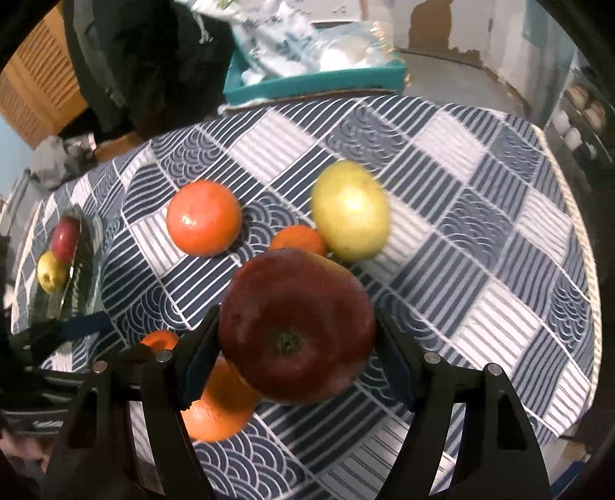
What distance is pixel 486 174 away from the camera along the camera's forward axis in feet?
0.631

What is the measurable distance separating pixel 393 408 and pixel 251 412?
0.101 meters

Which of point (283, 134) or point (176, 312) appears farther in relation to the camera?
point (283, 134)

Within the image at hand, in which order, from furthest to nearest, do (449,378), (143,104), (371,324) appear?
(143,104)
(371,324)
(449,378)

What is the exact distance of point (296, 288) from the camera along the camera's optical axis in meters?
0.082

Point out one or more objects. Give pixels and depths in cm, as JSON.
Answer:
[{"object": "dark red apple", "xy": [296, 327], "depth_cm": 7.7}]

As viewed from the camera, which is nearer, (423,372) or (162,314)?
(423,372)

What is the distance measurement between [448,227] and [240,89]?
0.395m

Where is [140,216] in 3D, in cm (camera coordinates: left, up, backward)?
(17.6, 3.6, -22.4)

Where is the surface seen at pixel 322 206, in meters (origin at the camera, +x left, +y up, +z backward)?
(-0.017, 0.029, -0.162)

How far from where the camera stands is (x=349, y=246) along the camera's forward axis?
158 mm

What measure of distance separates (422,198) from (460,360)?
151 millimetres

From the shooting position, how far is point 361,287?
95 mm

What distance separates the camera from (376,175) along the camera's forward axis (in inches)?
8.61

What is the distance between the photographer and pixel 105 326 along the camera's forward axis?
173mm

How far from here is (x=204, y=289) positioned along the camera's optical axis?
0.202 meters

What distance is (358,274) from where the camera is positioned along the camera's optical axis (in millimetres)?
190

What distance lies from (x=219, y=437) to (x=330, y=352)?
0.347 ft
